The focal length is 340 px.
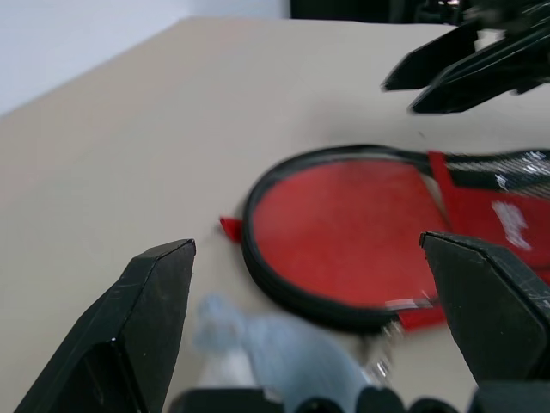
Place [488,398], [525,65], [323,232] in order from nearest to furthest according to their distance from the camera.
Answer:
[488,398] → [525,65] → [323,232]

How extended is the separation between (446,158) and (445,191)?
38 millimetres

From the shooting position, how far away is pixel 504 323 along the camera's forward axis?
6.9cm

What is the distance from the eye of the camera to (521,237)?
0.694ft

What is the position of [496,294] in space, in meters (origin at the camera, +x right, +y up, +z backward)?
(0.047, -0.018, -0.071)

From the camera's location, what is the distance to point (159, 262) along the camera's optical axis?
79 millimetres

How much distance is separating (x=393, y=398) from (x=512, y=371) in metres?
0.030

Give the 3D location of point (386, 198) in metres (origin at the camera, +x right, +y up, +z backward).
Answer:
(0.084, 0.007, -0.254)

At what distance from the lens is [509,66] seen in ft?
0.567

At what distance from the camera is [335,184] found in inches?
10.60

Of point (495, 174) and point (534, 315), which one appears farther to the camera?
point (495, 174)

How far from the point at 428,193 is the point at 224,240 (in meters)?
0.156

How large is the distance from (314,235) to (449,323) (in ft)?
0.469

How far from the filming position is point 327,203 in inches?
10.03

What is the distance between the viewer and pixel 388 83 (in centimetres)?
23.2

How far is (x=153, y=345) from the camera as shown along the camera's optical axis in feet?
0.231

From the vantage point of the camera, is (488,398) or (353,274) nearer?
(488,398)

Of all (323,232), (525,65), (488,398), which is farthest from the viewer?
(323,232)

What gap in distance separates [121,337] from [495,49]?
0.211 m

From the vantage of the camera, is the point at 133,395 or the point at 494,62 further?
the point at 494,62

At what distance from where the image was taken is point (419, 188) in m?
0.259

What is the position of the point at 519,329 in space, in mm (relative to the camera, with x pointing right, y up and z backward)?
(47, -24, -65)

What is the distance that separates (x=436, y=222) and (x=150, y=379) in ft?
0.706
